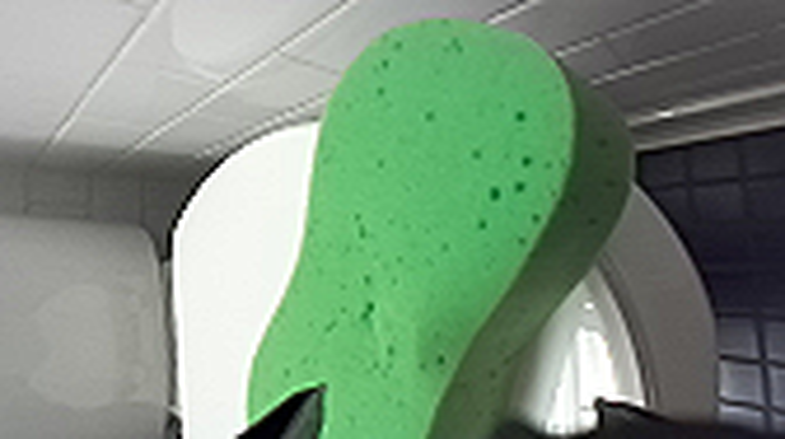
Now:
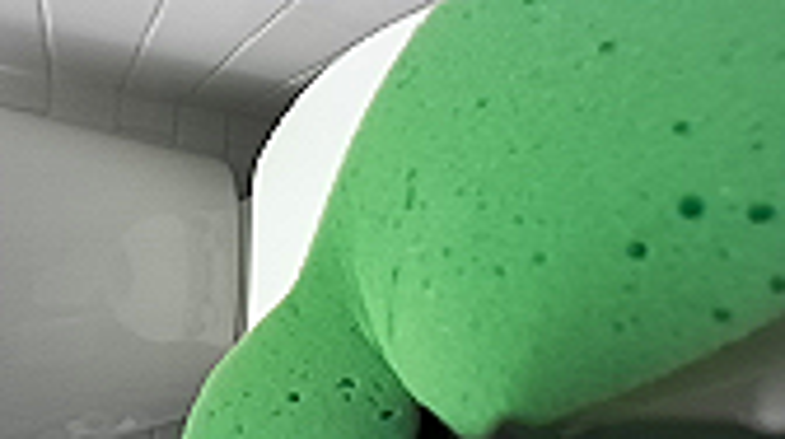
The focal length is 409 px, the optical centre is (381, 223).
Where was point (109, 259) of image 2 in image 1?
[33, 336]
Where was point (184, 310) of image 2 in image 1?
[113, 374]
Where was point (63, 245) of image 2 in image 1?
out of view
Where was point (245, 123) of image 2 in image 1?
[160, 187]
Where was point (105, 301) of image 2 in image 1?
[31, 377]
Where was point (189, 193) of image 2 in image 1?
[109, 264]
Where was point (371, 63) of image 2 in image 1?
[258, 162]
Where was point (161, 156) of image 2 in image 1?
[78, 231]
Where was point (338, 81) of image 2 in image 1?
[235, 173]
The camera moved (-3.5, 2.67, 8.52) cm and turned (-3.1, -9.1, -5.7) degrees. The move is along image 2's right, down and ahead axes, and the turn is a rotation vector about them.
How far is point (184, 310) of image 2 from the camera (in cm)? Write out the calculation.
Same point in image 1: (113, 374)
Lens distortion: small
Without the rotation = (113, 374) rotated by (3.1, 9.1, 5.7) degrees = (190, 316)
Disparity in x = 190 − 184 = 6 px, too small to triangulate
Estimated depth ≈ 45.2 cm
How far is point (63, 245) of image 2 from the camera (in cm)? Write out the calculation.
Same point in image 1: out of view, so can't triangulate
Estimated depth ≈ 39.5 cm
